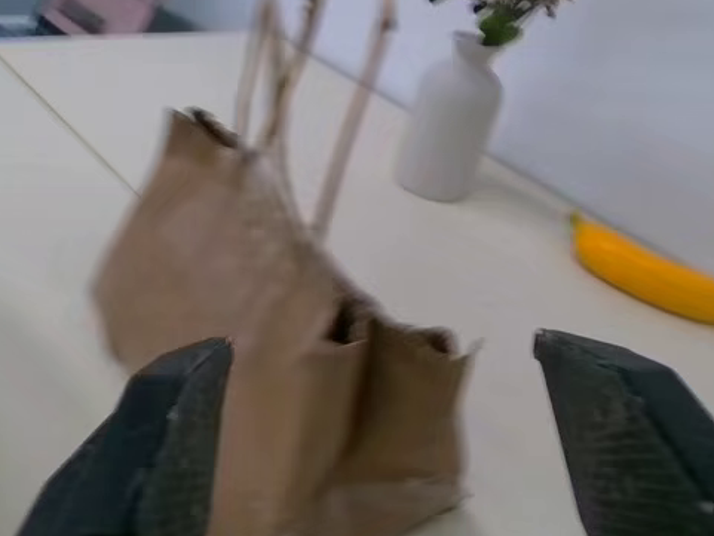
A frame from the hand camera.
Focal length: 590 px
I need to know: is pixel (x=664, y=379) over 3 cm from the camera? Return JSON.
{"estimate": true}
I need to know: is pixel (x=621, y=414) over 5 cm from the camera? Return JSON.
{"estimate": true}
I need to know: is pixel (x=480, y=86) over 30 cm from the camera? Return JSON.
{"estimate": true}
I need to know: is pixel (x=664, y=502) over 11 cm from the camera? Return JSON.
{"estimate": false}
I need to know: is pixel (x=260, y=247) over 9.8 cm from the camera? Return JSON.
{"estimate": true}
